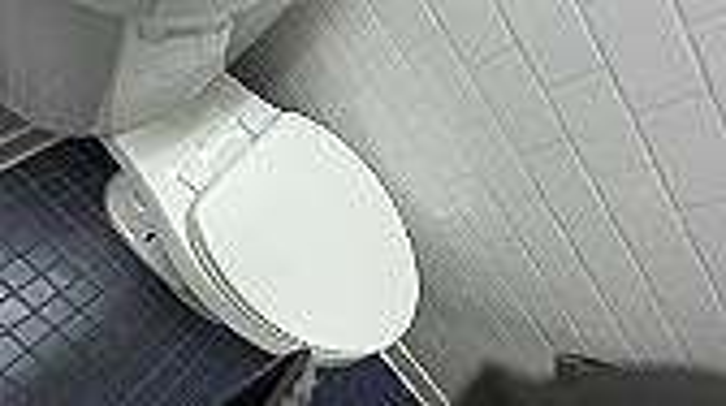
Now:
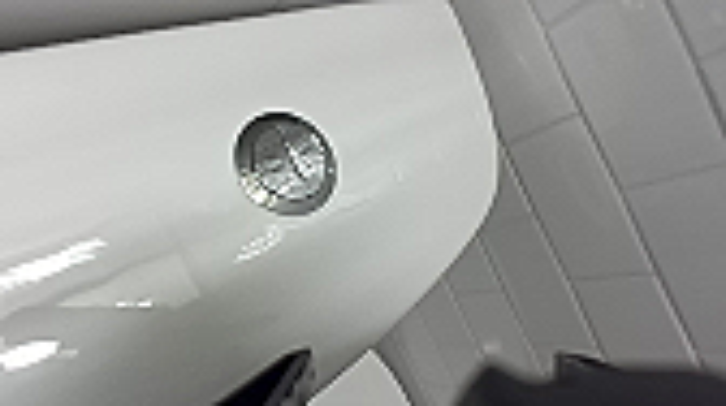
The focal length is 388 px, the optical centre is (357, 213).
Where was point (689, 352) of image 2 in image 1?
[627, 115]
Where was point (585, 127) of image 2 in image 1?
out of view
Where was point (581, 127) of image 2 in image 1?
out of view
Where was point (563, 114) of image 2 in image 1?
out of view
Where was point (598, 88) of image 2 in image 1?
out of view
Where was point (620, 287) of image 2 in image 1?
[580, 75]
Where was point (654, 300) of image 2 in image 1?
[604, 78]
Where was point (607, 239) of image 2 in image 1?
[570, 36]
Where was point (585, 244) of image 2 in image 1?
[554, 44]
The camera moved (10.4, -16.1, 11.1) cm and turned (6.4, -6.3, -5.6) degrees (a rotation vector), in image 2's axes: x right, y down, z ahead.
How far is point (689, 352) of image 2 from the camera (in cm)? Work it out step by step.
Same point in image 1: (627, 115)
Lens distortion: small
Corrected for the turn = (627, 115) rotated by (-6.4, 6.3, 5.6) degrees = (697, 184)
Shift in y = 184 − 352 = -168 px
Pixels from centre = 184 − 213 = -29 px
Depth = (focal length × move down − pixels from centre × move ahead) ÷ shift = (388 × (-16.1) − (-29) × 11.1) ÷ (-168) = (-6246.8 − (-321.9)) ÷ (-168) = -5924.9 ÷ (-168) = 35.3 cm
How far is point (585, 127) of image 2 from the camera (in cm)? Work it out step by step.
Same point in image 1: out of view, so can't triangulate
Estimated depth ≈ 32.1 cm
